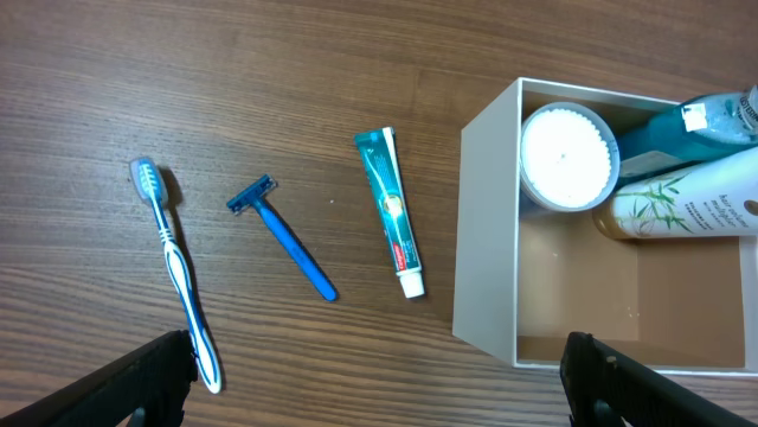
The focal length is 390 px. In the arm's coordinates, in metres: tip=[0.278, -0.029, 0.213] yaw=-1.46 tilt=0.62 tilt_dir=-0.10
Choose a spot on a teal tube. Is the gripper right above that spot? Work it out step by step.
Teal tube: at (374, 142)
Going straight down, the gripper lands at: (336, 294)
Offset right in the picture ≈ 0.028 m
Offset up in the picture ≈ 0.128 m
Picture right, in the arm's axes = (cos(yaw), sin(yaw)) = (cos(-1.46), sin(-1.46)) = (0.111, -0.994)
Picture up, in the arm's axes = (-sin(yaw), cos(yaw)) = (0.994, 0.111)
Move = offset right * picture right + offset up * picture up = 0.028 * (0.111, -0.994) + 0.128 * (0.994, 0.111) = (0.130, -0.014) m
New position = tip + move = (0.278, -0.029) + (0.130, -0.014) = (0.408, -0.043) m
Length of the move = sqrt(0.130^2 + (-0.014)^2) = 0.131 m
Lined up (within 0.02 m)? 0.131 >= 0.02, so no
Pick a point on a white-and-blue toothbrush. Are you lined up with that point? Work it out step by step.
White-and-blue toothbrush: at (146, 176)
Going straight down, the gripper lands at: (336, 294)
Offset right in the picture ≈ -0.144 m
Offset up in the picture ≈ 0.087 m
Picture right, in the arm's axes = (cos(yaw), sin(yaw)) = (cos(-1.46), sin(-1.46)) = (0.111, -0.994)
Picture up, in the arm's axes = (-sin(yaw), cos(yaw)) = (0.994, 0.111)
Move = offset right * picture right + offset up * picture up = -0.144 * (0.111, -0.994) + 0.087 * (0.994, 0.111) = (0.070, 0.153) m
New position = tip + move = (0.278, -0.029) + (0.070, 0.153) = (0.348, 0.124) m
Length of the move = sqrt(0.070^2 + 0.153^2) = 0.168 m
Lined up (within 0.02 m)? 0.168 >= 0.02, so no
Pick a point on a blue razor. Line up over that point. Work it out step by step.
Blue razor: at (249, 197)
Going straight down, the gripper lands at: (336, 294)
Offset right in the picture ≈ -0.072 m
Offset up in the picture ≈ 0.076 m
Picture right, in the arm's axes = (cos(yaw), sin(yaw)) = (cos(-1.46), sin(-1.46)) = (0.111, -0.994)
Picture up, in the arm's axes = (-sin(yaw), cos(yaw)) = (0.994, 0.111)
Move = offset right * picture right + offset up * picture up = -0.072 * (0.111, -0.994) + 0.076 * (0.994, 0.111) = (0.068, 0.080) m
New position = tip + move = (0.278, -0.029) + (0.068, 0.080) = (0.346, 0.051) m
Length of the move = sqrt(0.068^2 + 0.080^2) = 0.105 m
Lined up before the move (within 0.02 m)? 0.105 >= 0.02, so no
